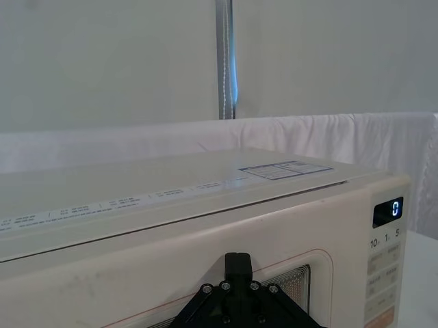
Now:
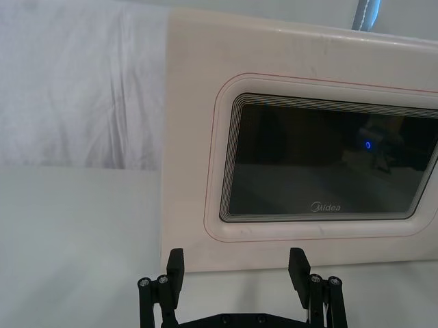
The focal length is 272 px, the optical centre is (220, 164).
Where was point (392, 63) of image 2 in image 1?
[207, 262]
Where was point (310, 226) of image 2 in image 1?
out of view
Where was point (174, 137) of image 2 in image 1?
out of view
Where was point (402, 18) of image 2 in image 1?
[259, 91]
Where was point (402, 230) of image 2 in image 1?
out of view
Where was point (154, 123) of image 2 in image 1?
out of view
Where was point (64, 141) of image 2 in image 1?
out of view
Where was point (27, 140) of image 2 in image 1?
out of view
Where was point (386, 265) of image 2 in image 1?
out of view
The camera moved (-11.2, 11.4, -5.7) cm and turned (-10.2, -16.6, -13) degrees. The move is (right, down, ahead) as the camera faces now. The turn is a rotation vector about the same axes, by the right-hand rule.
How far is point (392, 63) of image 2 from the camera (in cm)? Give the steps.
In image 1: (207, 262)
Lens distortion: small
Without the rotation = (207, 262) rotated by (10.2, 16.6, 13) degrees = (269, 215)
Shift in y = 215 - 63 = 152 px
Pixels from centre = 215 - 164 = 51 px
Depth = (focal length · move down - pixels from centre · move ahead) / shift = (272 · 11.4 - 51 · (-5.7)) / 152 = (3100.8 - (-290.7)) / 152 = 3391.5 / 152 = 22.3 cm
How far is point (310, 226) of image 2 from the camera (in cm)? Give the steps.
In image 1: out of view, so can't triangulate
Depth by eye ≈ 28.3 cm
